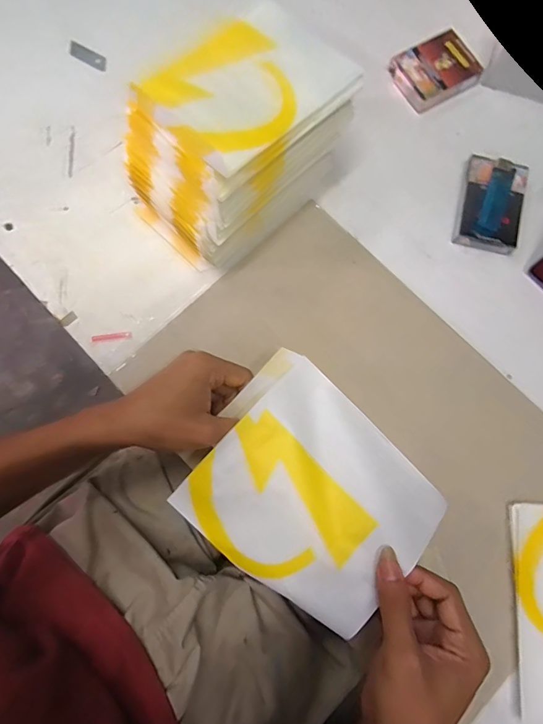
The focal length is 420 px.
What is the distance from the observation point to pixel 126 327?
16.77 inches

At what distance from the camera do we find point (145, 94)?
0.343m

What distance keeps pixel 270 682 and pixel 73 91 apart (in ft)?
2.221

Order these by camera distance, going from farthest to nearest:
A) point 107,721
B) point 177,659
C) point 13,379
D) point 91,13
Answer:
point 13,379
point 91,13
point 177,659
point 107,721

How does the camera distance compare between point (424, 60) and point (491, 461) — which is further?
point (424, 60)

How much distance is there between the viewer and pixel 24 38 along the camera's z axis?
48.6 centimetres

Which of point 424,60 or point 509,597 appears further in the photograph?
point 424,60

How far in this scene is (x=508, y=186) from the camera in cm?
43.0

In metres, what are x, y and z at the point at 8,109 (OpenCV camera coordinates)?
(-0.302, -0.290, 0.479)

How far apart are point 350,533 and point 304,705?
24.1cm

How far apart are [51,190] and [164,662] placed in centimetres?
50.5

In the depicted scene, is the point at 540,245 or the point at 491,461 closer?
the point at 491,461

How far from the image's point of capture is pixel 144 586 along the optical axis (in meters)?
0.429

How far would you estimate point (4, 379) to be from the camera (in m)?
1.132

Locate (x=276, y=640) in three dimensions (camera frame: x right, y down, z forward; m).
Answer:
(0.006, 0.293, 0.439)

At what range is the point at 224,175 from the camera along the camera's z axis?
32.3 centimetres

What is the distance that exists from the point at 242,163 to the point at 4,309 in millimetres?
1102

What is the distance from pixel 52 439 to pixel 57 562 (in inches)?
7.12

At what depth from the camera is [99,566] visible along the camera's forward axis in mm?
434

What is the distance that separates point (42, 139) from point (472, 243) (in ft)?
1.591

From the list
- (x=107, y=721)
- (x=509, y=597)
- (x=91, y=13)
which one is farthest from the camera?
(x=91, y=13)

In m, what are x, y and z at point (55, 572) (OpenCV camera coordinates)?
(-0.213, 0.208, 0.411)

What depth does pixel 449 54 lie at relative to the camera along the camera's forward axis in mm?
474
